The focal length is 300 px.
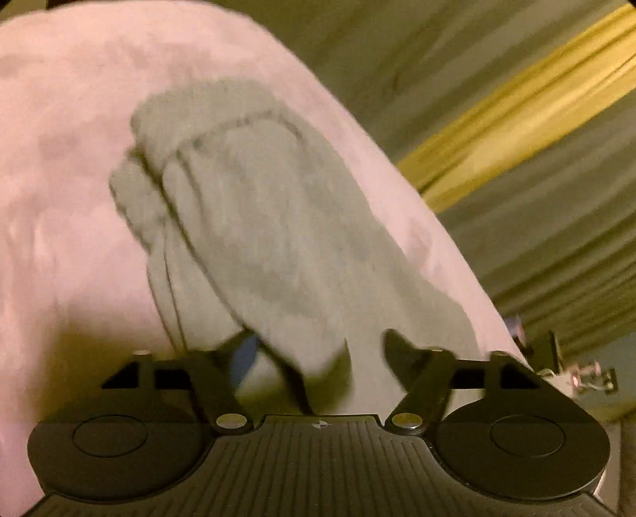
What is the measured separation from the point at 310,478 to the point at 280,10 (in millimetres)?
1435

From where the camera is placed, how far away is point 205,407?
0.212 feet

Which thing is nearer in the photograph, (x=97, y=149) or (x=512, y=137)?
(x=97, y=149)

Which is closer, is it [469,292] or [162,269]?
[162,269]

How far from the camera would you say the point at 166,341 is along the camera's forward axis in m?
0.147

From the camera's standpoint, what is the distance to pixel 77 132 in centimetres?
14.2

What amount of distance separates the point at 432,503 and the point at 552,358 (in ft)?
5.841

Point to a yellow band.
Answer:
[516,111]

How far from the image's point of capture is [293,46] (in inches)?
40.26

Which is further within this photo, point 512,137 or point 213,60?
point 512,137

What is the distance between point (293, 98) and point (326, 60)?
0.929m

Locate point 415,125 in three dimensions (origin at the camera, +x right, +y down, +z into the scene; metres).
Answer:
(0.396, -0.568, 1.069)

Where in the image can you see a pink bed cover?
(59, 199)

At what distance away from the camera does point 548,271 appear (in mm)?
1159

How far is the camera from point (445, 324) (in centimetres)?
29.4

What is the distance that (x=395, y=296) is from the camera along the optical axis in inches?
10.31

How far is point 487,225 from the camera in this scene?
1189mm

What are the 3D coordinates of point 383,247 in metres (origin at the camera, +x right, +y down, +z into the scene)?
(0.061, -0.016, 0.272)

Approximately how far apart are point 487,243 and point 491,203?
207 mm
